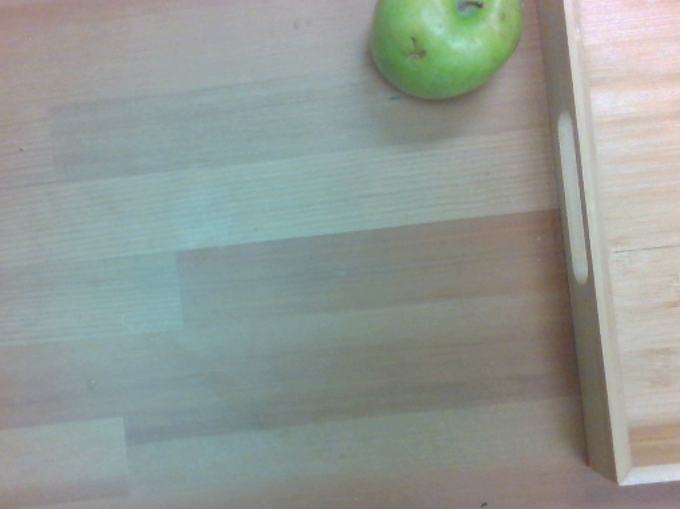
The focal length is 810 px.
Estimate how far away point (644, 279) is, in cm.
44.3
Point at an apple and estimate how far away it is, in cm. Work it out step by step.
Position in the image: (446, 28)
Opposite edges: (372, 32), (521, 32)
Span in the image = 521 - 372 = 149 px
Physical span: about 7.6 cm
Distance = focal length * physical span / span in the image = 810 * 7.6 / 149 = 41.3 cm
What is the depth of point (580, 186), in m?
0.417
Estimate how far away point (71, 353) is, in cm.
46.7
